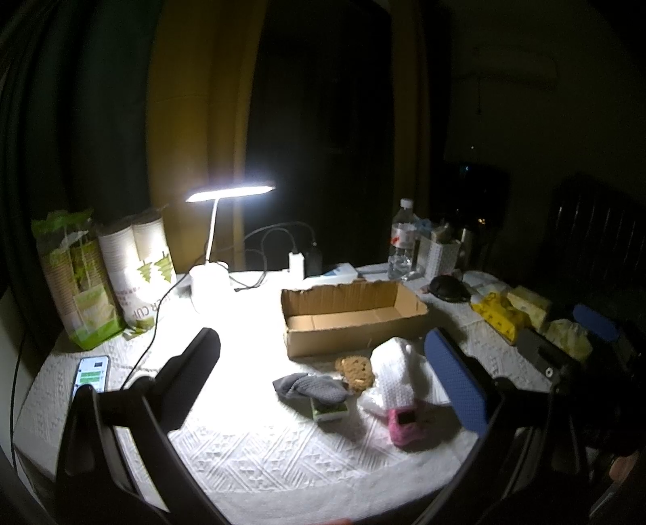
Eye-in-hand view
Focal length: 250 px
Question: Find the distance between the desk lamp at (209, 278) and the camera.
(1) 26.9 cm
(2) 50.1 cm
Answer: 2

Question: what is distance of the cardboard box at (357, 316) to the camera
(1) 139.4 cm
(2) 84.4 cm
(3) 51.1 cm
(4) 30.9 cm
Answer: 3

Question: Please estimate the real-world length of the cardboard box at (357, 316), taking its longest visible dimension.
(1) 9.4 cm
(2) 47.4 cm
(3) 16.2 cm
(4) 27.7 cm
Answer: 4

